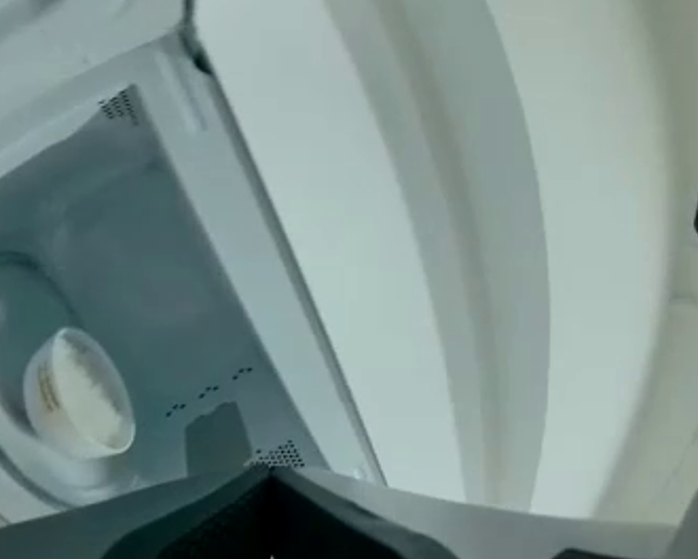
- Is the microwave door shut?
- No, the microwave door is open.
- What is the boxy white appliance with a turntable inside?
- A microwave oven
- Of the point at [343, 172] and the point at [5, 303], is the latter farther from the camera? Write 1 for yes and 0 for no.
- 0
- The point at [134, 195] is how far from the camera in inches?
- 12.1 inches.
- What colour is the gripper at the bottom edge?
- The gripper is black and grey.
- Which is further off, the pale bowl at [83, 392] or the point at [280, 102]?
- The point at [280, 102].
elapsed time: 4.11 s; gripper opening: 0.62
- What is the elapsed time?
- 4.11 s
